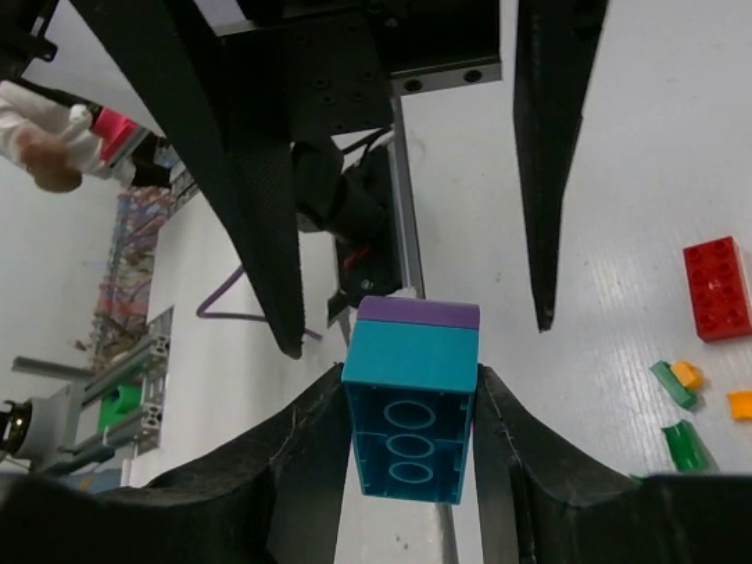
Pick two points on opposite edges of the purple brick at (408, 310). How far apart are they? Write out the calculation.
Real span ≈ 3.1 cm
Opposite edges: (360, 307), (479, 316)
Apparent span = √((479 − 360)² + (316 − 307)²) = 119 px
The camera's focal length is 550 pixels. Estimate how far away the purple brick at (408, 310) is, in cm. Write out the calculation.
Depth = focal length × real span / apparent span = 550 × 3.1 / 119 = 14.3 cm
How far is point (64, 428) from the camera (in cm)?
94.8
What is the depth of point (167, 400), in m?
0.827
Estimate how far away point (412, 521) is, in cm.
46.7
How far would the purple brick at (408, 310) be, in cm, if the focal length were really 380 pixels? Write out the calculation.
Depth = focal length × real span / apparent span = 380 × 3.1 / 119 = 9.9 cm
